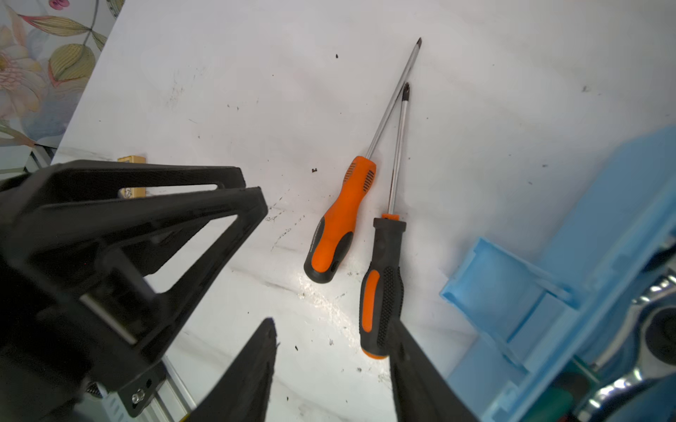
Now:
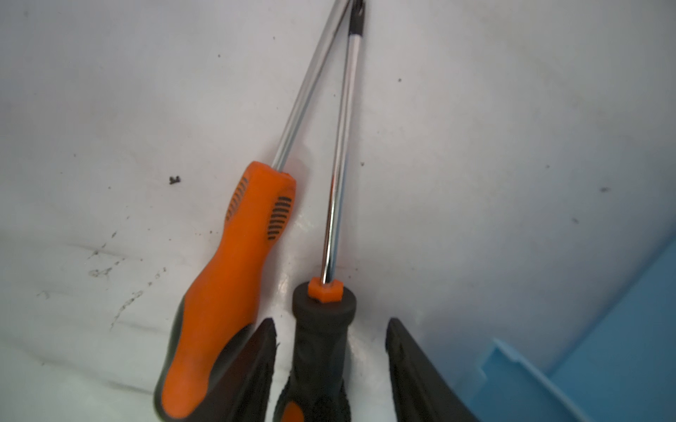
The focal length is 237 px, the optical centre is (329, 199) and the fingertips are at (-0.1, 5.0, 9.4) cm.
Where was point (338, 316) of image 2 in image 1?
[398, 224]
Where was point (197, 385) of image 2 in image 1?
[329, 255]
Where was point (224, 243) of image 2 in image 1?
[343, 191]
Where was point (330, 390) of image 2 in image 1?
[393, 264]
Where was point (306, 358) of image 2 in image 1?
[381, 246]
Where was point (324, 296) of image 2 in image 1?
[390, 217]
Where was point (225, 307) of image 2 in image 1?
[343, 220]
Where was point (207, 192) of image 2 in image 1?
[329, 176]
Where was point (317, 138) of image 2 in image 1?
[385, 146]
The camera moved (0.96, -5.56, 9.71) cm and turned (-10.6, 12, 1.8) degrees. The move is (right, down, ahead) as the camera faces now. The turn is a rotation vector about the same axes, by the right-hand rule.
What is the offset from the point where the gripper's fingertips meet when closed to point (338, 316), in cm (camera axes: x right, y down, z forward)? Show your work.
Same point in image 1: (398, 224)
Lens distortion: small
Corrected for the turn = (398, 224) rotated by (10.6, -12, -1.8) degrees = (346, 178)
Parallax in y = 178 − 316 = -138 px
Pixels from centre = 178 − 199 = -21 px
Depth = (focal length × move down − pixels from centre × move ahead) / parallax = (237 × (-5.56) − (-21) × 9.71) / (-138) = (-1317.72 − (-203.91)) / (-138) = -1113.81 / (-138) = 8.1 cm
Right of the camera ≈ 0.3 cm
Down from the camera ≈ 3.8 cm
Offset = (right, down, depth) − fingertips = (0.3, 3.8, 8.1) − (-0.1, 5.0, 9.4) = (0.4, -1.2, -1.3) cm
Is that point where the fingertips would close? maybe
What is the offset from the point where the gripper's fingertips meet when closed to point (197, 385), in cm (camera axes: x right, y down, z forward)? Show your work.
Same point in image 1: (329, 255)
Lens distortion: small
Corrected for the turn = (329, 255) rotated by (10.6, -12, -1.8) degrees = (280, 211)
Parallax in y = 211 − 385 = -174 px
Pixels from centre = 211 − 199 = 12 px
Depth = (focal length × move down − pixels from centre × move ahead) / parallax = (237 × (-5.56) − 12 × 9.71) / (-174) = (-1317.72 − 116.52) / (-174) = -1434.24 / (-174) = 8.2 cm
Right of the camera ≈ -4.6 cm
Down from the camera ≈ 6.0 cm
Offset = (right, down, depth) − fingertips = (-4.6, 6.0, 8.2) − (-0.1, 5.0, 9.4) = (-4.5, 1.0, -1.2) cm
Is that point where the fingertips would close? maybe
